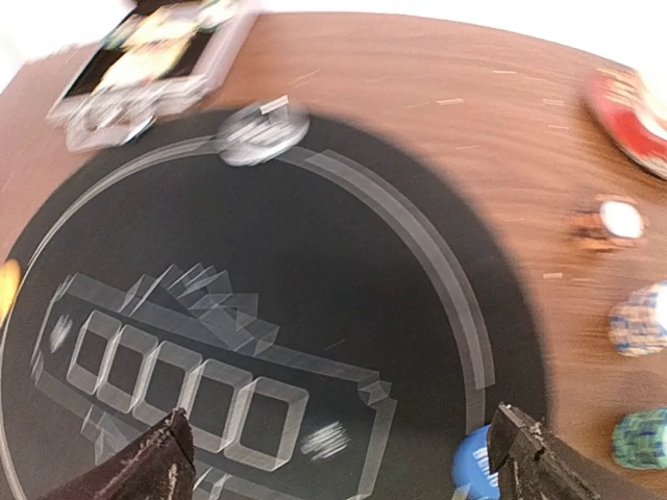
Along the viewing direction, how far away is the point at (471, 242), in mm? 226 mm
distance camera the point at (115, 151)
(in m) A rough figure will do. 0.29 m
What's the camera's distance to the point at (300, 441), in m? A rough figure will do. 0.18 m
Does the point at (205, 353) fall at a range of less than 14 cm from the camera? no
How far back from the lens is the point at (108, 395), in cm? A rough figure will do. 20 cm
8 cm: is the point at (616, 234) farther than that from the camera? yes
